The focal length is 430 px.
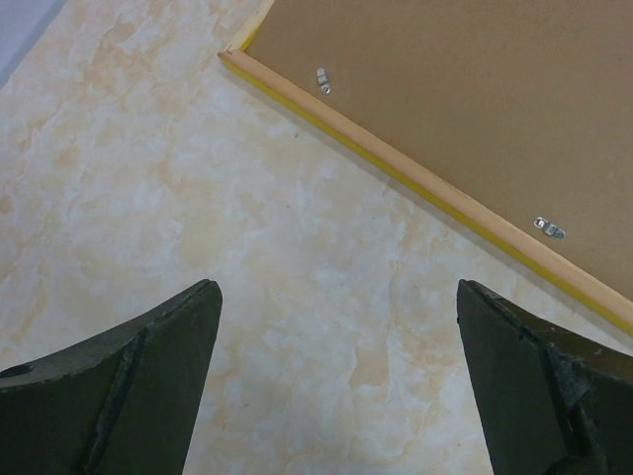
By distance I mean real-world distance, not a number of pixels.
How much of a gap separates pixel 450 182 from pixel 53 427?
30.8 cm

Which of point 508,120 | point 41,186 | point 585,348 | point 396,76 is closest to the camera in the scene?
point 585,348

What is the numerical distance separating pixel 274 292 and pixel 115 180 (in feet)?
0.610

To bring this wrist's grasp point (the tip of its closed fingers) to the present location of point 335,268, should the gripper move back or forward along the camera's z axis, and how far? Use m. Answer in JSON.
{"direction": "forward", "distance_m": 0.192}

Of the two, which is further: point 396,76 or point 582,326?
point 396,76

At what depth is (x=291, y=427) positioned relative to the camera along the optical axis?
32.3 cm

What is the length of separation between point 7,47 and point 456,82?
0.455 meters

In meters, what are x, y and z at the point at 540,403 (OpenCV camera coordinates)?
(0.046, 0.034, 0.085)

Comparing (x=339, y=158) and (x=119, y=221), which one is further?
(x=119, y=221)

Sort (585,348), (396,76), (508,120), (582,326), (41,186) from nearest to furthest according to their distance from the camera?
(585,348) → (582,326) → (508,120) → (396,76) → (41,186)

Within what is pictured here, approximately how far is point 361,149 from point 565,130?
160 millimetres

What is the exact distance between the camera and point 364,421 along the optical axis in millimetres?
313

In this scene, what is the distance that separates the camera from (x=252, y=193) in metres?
0.369

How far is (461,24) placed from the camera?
359 mm

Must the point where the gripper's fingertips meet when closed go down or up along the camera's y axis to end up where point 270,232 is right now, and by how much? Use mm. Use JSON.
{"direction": "up", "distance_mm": 24}

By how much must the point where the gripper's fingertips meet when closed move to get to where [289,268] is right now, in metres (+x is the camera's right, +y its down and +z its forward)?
(-0.029, 0.006, 0.200)

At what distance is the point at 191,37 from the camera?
41.7 centimetres

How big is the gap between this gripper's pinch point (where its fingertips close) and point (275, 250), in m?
0.210

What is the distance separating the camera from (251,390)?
33.4 cm

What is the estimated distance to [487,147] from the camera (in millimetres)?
332

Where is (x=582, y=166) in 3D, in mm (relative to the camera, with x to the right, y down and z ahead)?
(202, -54, 313)

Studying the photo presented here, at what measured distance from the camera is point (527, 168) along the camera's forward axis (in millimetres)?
321

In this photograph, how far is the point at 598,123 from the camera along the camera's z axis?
1.038 feet

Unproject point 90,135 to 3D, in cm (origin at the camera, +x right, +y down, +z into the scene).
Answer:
(-21.5, -9.7, 41.5)

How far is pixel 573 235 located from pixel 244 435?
288 millimetres

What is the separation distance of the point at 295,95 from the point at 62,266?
0.842 ft

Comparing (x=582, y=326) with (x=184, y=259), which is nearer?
(x=582, y=326)
